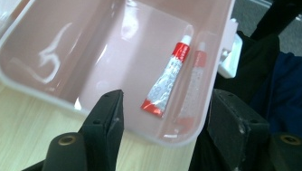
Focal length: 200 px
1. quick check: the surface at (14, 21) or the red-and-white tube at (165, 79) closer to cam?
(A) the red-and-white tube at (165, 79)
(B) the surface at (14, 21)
(B) the surface at (14, 21)
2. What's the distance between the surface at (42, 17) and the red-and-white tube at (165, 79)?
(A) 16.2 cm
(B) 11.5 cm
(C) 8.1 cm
(A) 16.2 cm
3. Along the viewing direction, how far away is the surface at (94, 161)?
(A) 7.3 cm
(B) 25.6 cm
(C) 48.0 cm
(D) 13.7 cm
(A) 7.3 cm
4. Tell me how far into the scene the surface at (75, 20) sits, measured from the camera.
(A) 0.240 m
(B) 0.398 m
(A) 0.240 m
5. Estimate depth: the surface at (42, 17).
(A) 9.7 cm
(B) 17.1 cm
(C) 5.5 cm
(B) 17.1 cm
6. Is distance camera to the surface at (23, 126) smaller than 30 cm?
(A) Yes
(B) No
(A) Yes
